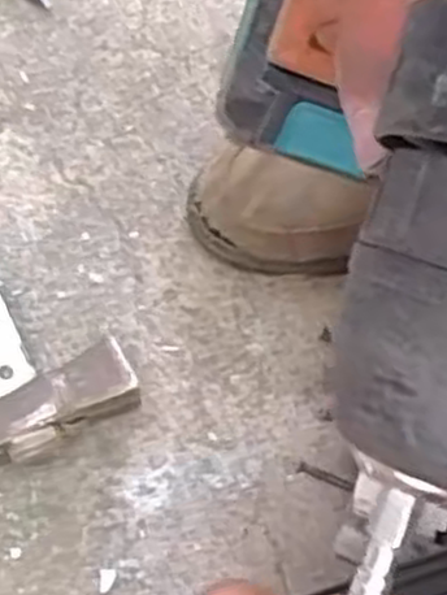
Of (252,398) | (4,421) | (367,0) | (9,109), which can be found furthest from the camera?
(9,109)

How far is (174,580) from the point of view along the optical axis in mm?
446

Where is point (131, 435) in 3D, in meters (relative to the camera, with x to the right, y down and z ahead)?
(-0.046, 0.068, 0.473)

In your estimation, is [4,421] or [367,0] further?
[4,421]

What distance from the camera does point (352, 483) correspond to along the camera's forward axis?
0.457 m

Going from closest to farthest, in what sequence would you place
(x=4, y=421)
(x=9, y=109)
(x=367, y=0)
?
(x=367, y=0) → (x=4, y=421) → (x=9, y=109)

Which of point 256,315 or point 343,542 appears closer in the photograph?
point 343,542

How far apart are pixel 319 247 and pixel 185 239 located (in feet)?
0.249

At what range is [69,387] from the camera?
0.447 m

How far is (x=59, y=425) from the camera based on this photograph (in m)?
0.443

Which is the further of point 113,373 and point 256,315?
point 256,315

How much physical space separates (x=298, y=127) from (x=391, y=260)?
0.172 m

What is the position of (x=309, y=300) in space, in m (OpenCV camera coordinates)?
(0.046, 0.001, 0.512)

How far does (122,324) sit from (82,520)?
0.101 m

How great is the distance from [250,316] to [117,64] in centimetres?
18.4

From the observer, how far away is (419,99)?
13.7 centimetres

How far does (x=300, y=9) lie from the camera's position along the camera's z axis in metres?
0.278

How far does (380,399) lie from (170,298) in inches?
14.53

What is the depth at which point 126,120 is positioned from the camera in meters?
0.550

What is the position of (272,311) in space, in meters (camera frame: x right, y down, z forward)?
(0.026, 0.007, 0.508)

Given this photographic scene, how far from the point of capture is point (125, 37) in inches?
22.68

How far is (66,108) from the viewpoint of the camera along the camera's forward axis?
1.801 ft
